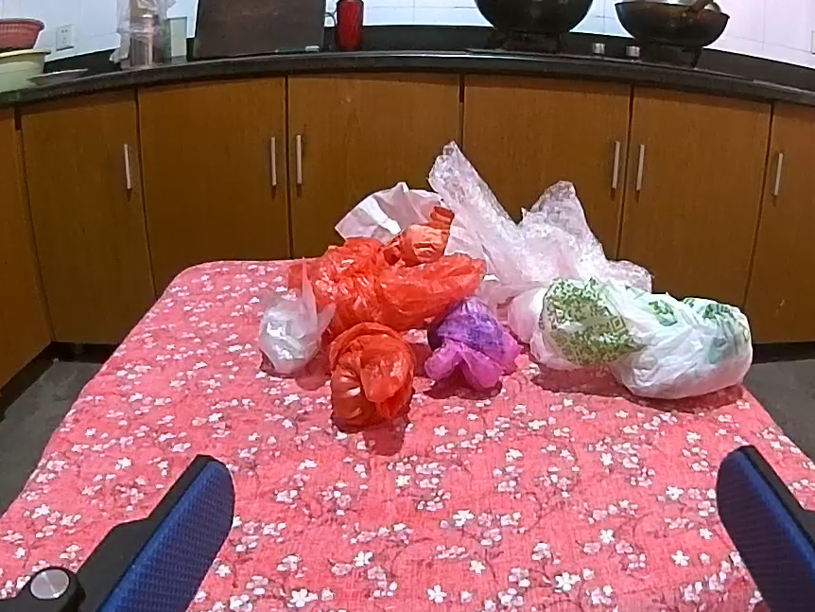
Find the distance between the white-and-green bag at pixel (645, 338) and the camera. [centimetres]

About 41.8cm

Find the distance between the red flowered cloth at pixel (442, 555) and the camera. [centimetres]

About 28.3cm

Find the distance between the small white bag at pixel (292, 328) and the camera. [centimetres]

About 45.0cm

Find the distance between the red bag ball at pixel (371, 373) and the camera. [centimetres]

About 35.1cm

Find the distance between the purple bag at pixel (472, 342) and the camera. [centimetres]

About 42.3cm

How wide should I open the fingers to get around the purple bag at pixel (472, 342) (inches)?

About 2.4in

